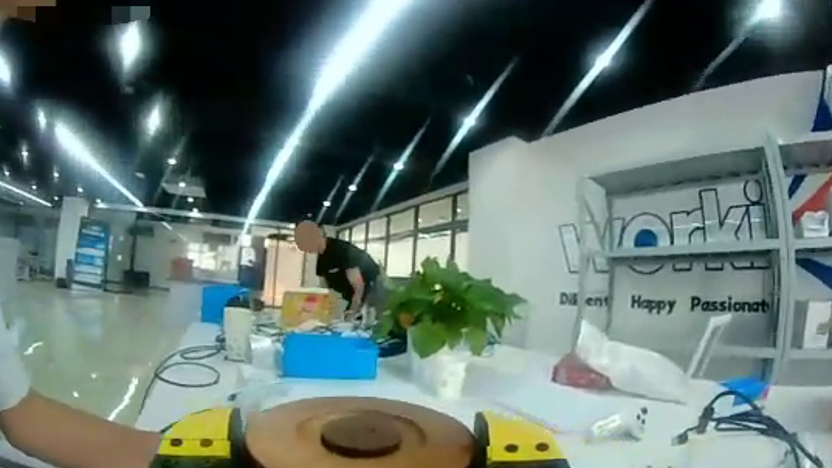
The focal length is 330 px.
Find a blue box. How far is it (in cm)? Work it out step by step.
Pixel: (312, 355)
Opposite edges: (282, 356), (377, 356)
Size in pixels = 377 - 282 = 95 px
True size ≈ 21.6 cm
Distance from the camera = focal length × true size / size in pixels = 330 × 21.6 / 95 = 75.0 cm
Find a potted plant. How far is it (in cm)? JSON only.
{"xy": [448, 310], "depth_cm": 74.8}
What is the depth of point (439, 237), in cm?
507.7
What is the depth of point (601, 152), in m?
2.293
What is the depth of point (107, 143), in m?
3.615
